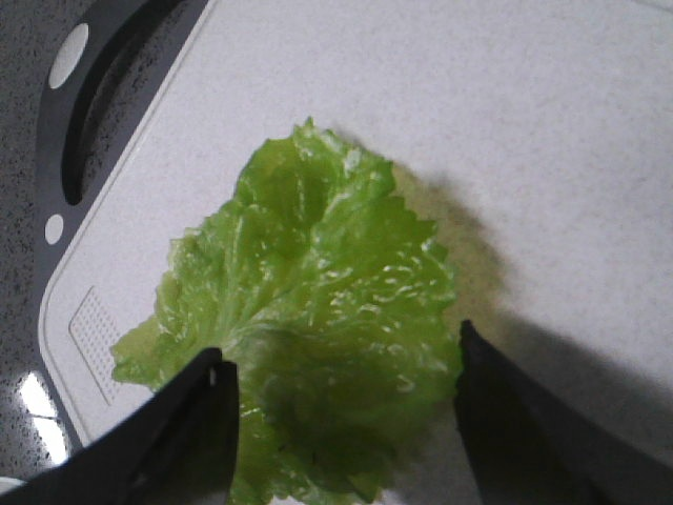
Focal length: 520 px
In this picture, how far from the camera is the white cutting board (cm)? ~13.3 centimetres.
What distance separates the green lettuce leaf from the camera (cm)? ~12.9 centimetres.
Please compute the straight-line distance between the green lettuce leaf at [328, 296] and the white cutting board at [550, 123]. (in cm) ~7.2 centimetres.
